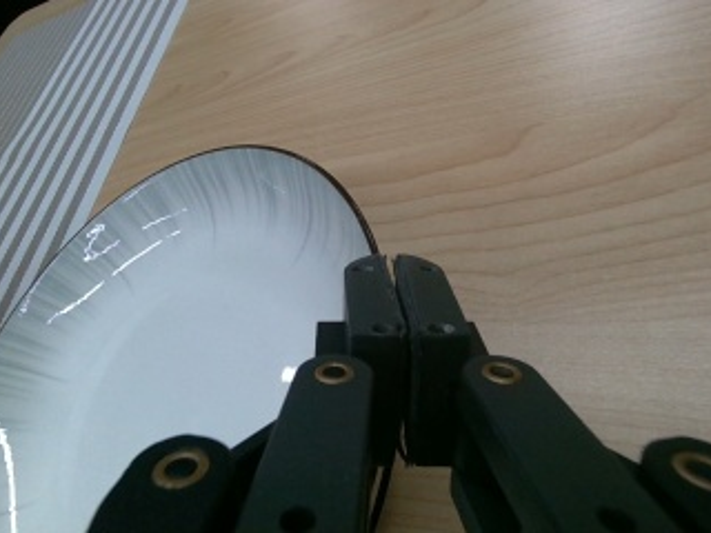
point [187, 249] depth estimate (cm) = 20
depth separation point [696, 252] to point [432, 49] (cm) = 9
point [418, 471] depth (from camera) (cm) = 15
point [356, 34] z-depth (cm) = 27
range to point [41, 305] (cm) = 21
